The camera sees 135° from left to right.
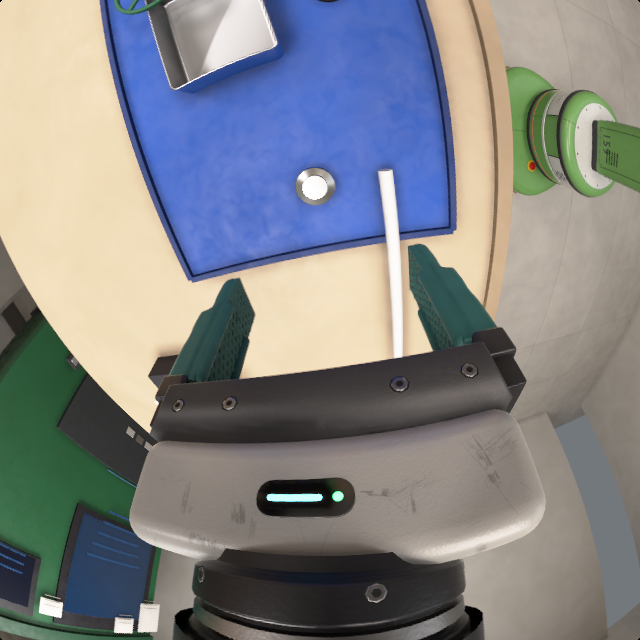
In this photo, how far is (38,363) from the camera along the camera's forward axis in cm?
94.2

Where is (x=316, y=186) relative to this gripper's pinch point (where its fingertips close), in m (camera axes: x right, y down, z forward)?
(-0.008, -0.172, 0.210)

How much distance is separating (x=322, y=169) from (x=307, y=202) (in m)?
0.056

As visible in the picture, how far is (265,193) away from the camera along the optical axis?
1.258 feet

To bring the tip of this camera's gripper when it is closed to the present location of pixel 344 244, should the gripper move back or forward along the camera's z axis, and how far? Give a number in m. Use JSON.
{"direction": "forward", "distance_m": 0.276}

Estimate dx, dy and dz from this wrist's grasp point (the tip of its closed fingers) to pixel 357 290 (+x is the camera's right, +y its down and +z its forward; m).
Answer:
(0.068, -0.034, 0.361)

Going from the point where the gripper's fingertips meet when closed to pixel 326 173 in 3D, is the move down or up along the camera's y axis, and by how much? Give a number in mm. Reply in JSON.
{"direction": "up", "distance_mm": 191}

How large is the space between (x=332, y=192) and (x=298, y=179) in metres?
0.054

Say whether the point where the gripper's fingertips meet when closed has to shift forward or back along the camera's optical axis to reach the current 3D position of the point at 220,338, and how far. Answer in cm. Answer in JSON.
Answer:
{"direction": "back", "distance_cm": 4.0}

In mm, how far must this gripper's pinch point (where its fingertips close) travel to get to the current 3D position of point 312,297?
373

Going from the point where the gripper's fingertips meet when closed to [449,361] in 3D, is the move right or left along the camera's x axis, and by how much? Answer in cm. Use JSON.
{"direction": "right", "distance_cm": 2.9}

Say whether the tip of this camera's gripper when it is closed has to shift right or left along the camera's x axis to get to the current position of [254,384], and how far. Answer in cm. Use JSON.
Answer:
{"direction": "left", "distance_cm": 2.1}

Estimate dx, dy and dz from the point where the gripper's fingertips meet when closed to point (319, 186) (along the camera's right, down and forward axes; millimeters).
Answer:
(-4, -172, 210)

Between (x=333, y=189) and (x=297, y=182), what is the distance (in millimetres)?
54

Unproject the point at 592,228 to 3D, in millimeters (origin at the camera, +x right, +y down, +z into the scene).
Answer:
(1745, -586, 1038)

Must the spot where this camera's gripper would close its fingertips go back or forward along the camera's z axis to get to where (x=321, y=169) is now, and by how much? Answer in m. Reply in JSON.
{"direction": "forward", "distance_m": 0.200}

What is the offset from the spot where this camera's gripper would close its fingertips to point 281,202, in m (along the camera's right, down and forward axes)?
(-0.063, -0.161, 0.242)

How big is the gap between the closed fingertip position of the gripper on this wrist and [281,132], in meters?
0.308

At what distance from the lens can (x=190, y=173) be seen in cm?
35.5

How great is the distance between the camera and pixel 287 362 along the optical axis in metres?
0.639
